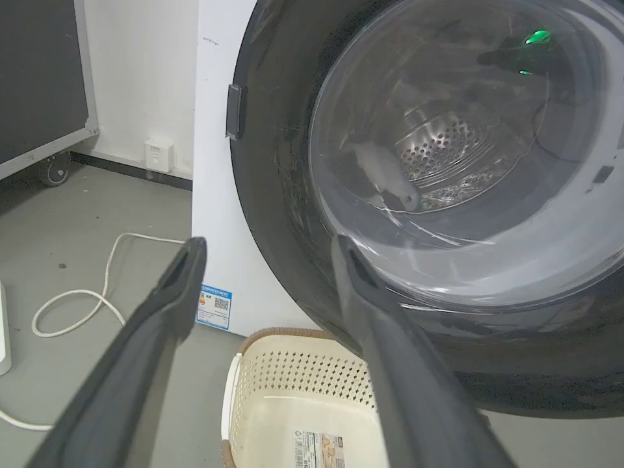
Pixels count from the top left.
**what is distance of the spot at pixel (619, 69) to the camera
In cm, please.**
34.3 centimetres

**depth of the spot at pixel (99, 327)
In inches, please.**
23.7 inches

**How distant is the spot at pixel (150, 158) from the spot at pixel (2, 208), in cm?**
46.5 centimetres

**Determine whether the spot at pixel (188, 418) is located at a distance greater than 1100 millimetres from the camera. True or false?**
false

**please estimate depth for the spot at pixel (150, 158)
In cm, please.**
104.2 centimetres

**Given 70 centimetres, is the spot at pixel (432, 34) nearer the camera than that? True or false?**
true

